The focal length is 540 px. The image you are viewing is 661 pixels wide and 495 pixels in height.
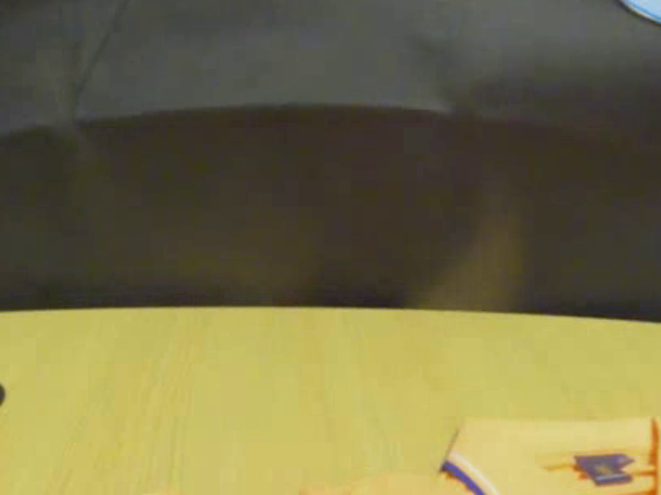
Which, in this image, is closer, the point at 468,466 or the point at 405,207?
the point at 468,466

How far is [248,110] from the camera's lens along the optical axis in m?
0.421

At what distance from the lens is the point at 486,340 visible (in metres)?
0.411

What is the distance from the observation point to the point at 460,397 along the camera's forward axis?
328mm

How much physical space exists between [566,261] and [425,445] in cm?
29.2

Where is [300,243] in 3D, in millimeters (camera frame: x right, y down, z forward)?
(-25, -4, 455)

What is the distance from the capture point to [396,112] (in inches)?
16.98

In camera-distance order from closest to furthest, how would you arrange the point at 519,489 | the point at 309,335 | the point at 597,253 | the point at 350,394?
the point at 519,489 → the point at 350,394 → the point at 309,335 → the point at 597,253

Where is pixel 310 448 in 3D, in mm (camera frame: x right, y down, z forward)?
(-8, 122, 265)

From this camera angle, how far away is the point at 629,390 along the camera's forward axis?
0.352 meters

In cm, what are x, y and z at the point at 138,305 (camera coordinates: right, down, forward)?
(-17.7, 5.8, 46.0)

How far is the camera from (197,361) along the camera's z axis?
349mm

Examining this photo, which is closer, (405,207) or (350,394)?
(350,394)

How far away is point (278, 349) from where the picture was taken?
37.3cm

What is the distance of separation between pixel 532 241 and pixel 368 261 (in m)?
0.159

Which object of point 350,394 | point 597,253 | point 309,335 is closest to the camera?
point 350,394

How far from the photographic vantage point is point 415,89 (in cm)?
43.0

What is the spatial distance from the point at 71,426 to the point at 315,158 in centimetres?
30.1

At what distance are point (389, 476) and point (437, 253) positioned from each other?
10.89 inches

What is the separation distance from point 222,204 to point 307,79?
0.142m

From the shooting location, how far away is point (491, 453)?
0.252m

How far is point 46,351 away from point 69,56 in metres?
0.294

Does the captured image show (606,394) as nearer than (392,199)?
Yes
